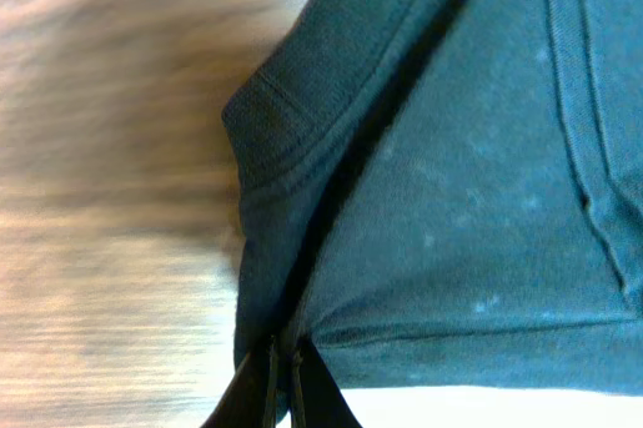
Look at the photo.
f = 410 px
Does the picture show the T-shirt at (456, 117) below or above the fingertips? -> above
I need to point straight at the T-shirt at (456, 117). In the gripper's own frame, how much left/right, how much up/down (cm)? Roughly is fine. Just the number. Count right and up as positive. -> +4, +5
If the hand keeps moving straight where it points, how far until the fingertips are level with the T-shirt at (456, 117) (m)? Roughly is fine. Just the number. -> 0.03
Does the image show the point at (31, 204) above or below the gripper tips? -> above
